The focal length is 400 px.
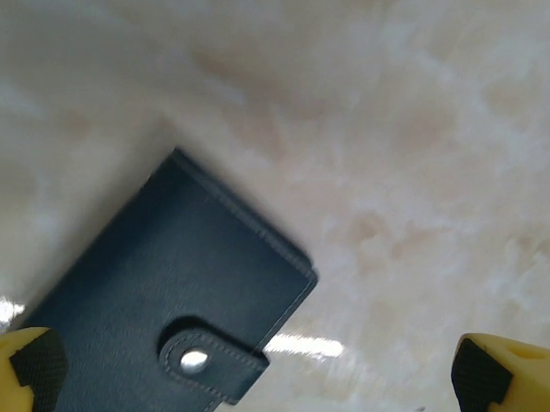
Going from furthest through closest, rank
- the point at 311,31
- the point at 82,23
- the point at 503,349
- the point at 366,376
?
the point at 366,376 → the point at 311,31 → the point at 82,23 → the point at 503,349

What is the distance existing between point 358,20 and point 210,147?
74 millimetres

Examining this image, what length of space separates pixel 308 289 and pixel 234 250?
0.120ft

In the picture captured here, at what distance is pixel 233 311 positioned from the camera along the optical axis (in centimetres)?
14.5

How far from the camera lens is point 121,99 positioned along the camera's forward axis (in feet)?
0.426

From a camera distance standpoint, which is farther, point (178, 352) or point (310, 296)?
point (310, 296)

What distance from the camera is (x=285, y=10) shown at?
14.2 centimetres

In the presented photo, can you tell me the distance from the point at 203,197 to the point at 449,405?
0.602 ft

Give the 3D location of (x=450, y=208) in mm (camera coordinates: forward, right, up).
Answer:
(188, 81, -1)

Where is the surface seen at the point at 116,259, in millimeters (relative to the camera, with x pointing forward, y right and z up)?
(129, -52, -18)

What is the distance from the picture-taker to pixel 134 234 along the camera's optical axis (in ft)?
0.422

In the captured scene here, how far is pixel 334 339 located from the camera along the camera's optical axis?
18.2cm

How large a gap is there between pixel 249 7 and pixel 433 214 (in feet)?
0.391

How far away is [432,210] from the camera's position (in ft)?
0.604

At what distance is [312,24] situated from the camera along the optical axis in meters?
0.146

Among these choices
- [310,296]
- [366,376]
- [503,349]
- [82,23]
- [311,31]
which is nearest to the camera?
[503,349]

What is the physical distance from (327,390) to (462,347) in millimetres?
111

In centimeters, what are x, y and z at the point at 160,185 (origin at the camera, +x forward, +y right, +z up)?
(12.8, -3.7, 0.7)

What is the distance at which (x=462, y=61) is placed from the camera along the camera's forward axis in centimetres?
17.2

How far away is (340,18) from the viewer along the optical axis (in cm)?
14.9

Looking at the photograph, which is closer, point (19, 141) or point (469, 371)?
point (469, 371)

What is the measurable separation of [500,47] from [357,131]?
7.7 centimetres

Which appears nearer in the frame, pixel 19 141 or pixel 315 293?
pixel 19 141
